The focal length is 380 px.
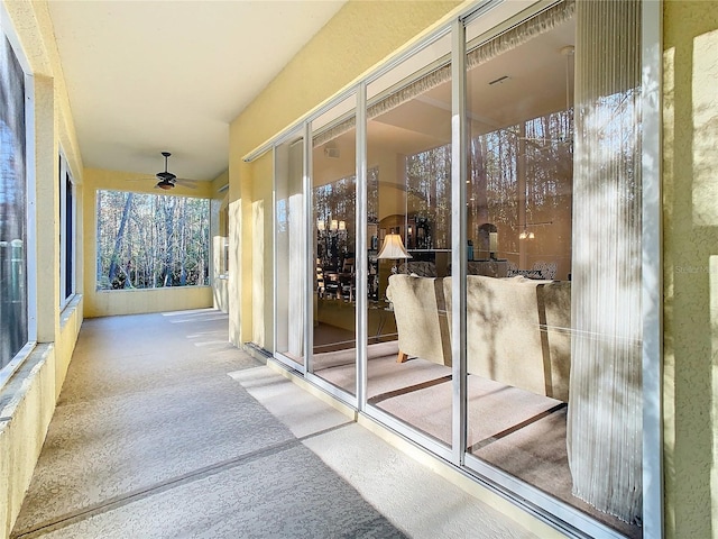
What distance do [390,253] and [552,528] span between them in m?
2.06

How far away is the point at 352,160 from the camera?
10.3ft

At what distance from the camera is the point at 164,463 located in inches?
89.4

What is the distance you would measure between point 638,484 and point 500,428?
1030mm

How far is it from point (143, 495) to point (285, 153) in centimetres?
342

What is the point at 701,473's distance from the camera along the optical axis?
1254mm

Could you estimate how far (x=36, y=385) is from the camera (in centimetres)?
224

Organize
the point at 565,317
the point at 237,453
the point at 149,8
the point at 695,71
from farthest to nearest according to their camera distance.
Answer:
the point at 149,8, the point at 237,453, the point at 565,317, the point at 695,71

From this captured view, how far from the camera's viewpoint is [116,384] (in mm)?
3717

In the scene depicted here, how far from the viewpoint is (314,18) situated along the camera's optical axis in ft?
9.82

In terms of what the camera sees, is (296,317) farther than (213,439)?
Yes

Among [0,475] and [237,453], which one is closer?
[0,475]

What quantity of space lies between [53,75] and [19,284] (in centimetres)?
166

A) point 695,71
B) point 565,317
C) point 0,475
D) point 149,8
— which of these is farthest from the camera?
point 149,8

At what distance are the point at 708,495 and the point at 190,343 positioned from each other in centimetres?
569

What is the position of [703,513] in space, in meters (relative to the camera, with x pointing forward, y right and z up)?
(1.25, 1.14, -0.81)

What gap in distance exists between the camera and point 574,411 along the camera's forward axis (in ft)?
5.74

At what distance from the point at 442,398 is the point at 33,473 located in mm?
2561

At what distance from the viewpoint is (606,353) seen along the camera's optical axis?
1577 millimetres

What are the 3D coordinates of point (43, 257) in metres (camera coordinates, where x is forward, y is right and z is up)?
(2.81, -2.35, 0.09)

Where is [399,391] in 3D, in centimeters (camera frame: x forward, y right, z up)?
(314, 34, -101)

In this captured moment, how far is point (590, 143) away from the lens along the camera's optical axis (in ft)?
5.29

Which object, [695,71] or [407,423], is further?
[407,423]
